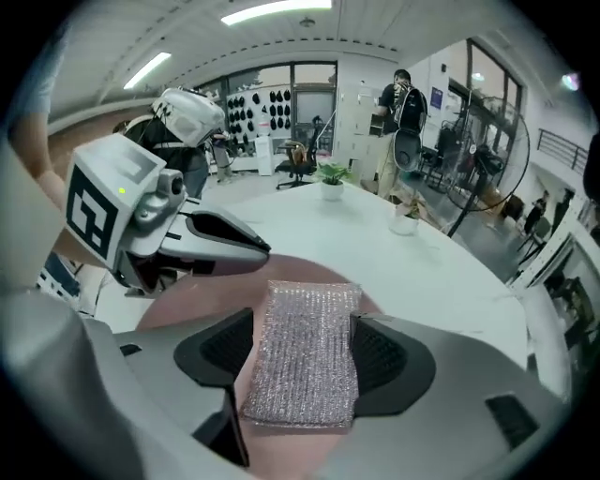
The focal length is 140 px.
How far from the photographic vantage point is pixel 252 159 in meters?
2.906

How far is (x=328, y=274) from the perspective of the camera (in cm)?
15.1

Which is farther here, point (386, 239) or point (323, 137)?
point (323, 137)

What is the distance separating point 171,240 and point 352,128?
3034mm

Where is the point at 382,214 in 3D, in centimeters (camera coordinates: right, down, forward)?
(19.6, -6.4, 30.9)

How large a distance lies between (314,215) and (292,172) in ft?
6.315

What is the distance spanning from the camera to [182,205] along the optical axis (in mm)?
131

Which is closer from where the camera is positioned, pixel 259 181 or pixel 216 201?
pixel 216 201

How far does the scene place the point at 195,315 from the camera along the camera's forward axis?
119 mm

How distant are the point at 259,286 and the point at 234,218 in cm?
8.6

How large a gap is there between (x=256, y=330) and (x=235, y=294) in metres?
0.047

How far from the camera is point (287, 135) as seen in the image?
2713mm

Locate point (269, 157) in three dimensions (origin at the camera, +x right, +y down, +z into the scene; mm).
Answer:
(-663, -1729, 2618)

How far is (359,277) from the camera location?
184mm

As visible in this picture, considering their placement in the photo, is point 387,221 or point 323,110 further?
point 323,110

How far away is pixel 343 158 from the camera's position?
2498 mm

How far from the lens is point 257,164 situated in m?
2.946

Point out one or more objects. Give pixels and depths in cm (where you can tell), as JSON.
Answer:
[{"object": "scrubber", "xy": [306, 356]}, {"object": "plate", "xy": [187, 304], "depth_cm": 11.7}]
